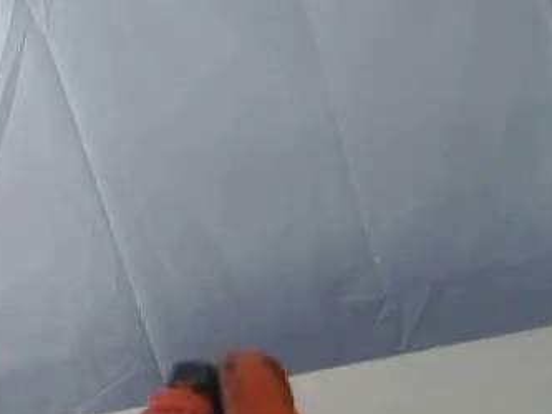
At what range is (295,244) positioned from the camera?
809 mm

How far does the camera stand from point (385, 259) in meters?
0.806

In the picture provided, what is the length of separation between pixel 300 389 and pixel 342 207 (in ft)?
0.621

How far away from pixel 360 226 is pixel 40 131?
32.8cm

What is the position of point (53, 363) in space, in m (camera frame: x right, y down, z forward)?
(-0.239, 0.169, 0.867)

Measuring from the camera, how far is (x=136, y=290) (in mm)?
835

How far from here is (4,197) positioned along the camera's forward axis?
0.817 m

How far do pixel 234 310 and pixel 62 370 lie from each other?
0.670 feet

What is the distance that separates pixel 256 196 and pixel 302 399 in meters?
0.212

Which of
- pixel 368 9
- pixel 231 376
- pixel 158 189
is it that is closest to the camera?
pixel 231 376

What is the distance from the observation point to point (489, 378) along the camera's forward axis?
2.112ft

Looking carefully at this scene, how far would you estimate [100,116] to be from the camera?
30.98 inches

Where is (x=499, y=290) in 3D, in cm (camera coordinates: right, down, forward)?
(21.3, 8.0, 80.5)

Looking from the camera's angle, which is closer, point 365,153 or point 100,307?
point 365,153

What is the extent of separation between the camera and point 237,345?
84.3cm

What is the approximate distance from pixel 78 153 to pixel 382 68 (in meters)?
0.304

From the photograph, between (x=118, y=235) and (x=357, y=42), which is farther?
(x=118, y=235)

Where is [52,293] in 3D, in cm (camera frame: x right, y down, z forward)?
(-23.5, 9.2, 84.3)

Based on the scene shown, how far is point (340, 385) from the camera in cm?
68.7

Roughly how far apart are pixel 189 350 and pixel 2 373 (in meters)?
0.213

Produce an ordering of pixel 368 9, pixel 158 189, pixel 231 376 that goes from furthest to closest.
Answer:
pixel 158 189
pixel 368 9
pixel 231 376

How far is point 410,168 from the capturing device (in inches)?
30.66
